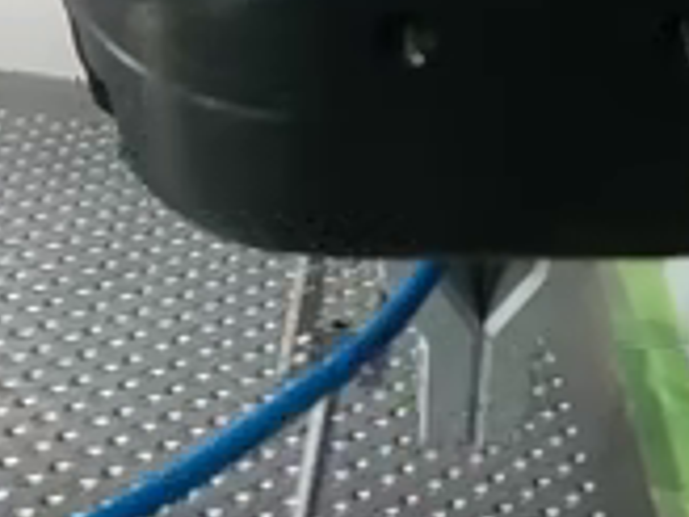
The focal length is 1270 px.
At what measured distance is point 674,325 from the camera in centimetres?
67.8

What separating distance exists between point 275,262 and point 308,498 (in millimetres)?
264

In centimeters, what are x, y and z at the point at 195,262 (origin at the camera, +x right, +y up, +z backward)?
(-7.6, -0.2, -65.6)

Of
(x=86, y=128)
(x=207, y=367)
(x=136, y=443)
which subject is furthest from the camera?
(x=86, y=128)

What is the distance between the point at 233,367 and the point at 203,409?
0.119ft

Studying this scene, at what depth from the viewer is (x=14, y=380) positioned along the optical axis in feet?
1.784

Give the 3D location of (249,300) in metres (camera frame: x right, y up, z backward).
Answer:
(-0.047, -0.021, -0.631)

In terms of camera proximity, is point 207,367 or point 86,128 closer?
point 207,367

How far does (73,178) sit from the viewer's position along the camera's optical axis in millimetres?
716

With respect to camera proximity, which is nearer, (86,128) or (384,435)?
(384,435)

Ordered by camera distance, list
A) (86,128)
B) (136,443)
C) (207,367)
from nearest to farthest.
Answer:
(136,443) < (207,367) < (86,128)

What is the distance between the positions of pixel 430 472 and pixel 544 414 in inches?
3.12

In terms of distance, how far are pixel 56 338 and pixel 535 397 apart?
0.222 m

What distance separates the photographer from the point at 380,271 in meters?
0.673

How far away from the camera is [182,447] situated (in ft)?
1.707

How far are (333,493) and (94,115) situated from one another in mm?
365

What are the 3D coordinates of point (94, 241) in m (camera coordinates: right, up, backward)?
(-0.127, 0.008, -0.658)

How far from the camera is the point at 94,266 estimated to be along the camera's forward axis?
63.8cm

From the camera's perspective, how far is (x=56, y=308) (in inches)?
23.59

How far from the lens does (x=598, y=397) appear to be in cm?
60.4

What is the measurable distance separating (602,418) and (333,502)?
153mm

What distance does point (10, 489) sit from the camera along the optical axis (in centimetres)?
48.3
